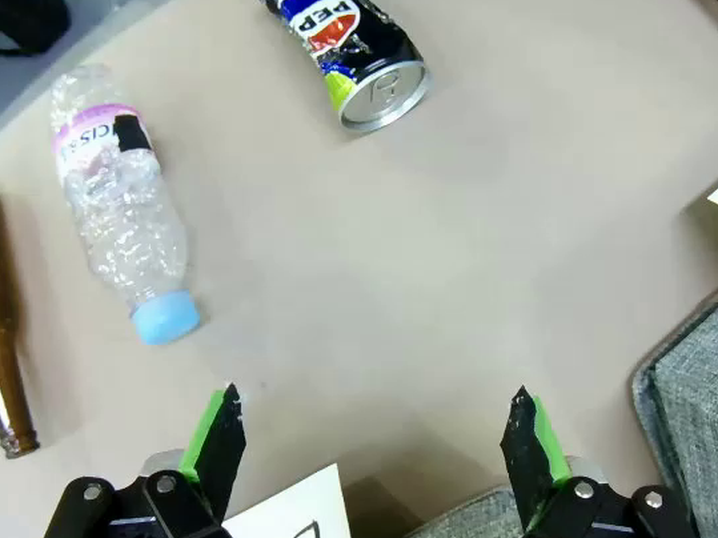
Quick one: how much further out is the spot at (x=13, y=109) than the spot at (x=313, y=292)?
Approximately 42.0 in

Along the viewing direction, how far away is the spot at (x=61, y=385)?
Approximately 10.2 in

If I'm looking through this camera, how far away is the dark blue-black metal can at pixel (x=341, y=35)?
Approximately 8.5 in

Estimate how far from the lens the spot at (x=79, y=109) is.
Approximately 8.9 in

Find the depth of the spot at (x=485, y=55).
Approximately 10.0 in

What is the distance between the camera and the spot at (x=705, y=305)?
Approximately 8.7 in

